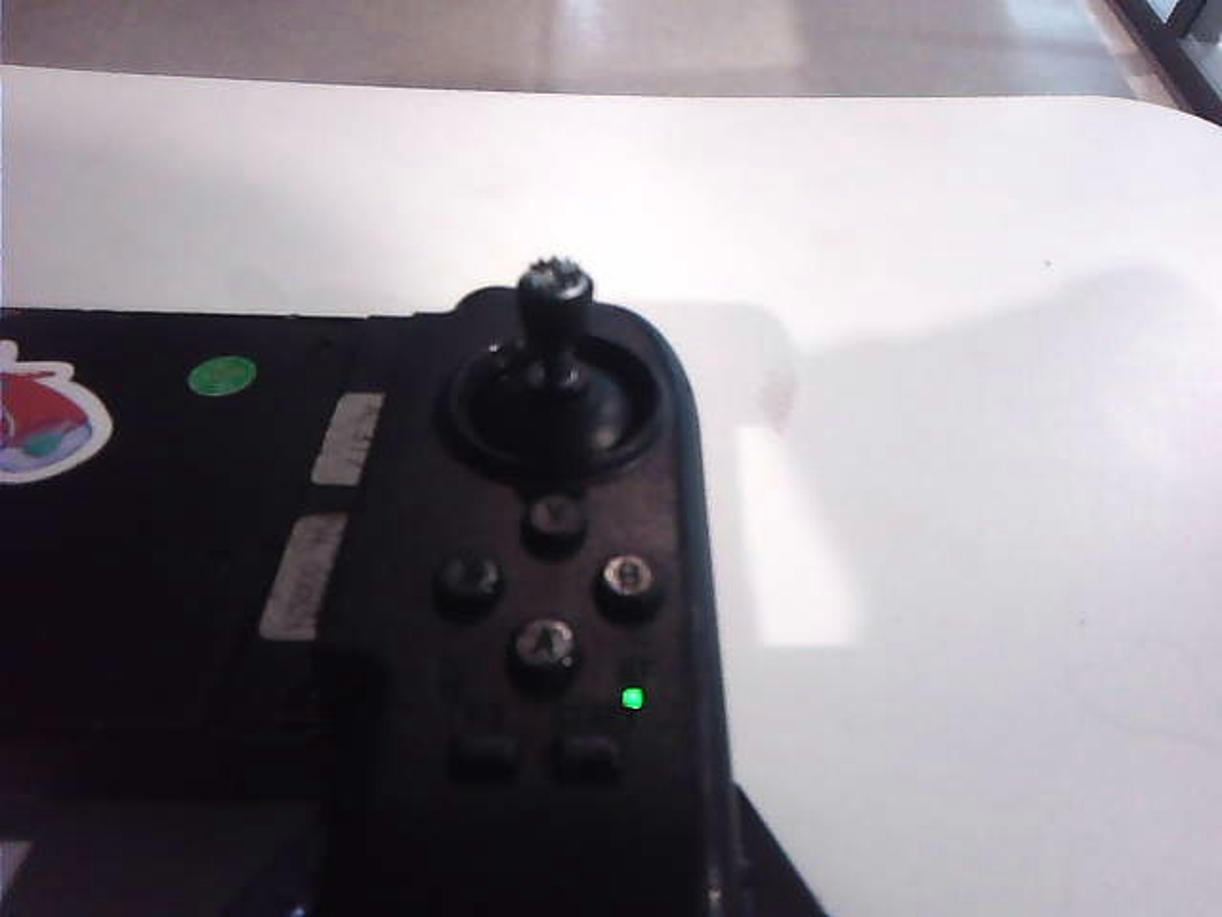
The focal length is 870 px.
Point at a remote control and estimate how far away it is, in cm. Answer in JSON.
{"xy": [520, 663], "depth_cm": 8.4}
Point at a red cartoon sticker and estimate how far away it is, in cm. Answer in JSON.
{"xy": [52, 421], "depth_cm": 12.2}
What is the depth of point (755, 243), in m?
0.203
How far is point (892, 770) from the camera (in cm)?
13.3
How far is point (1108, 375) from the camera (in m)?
0.185
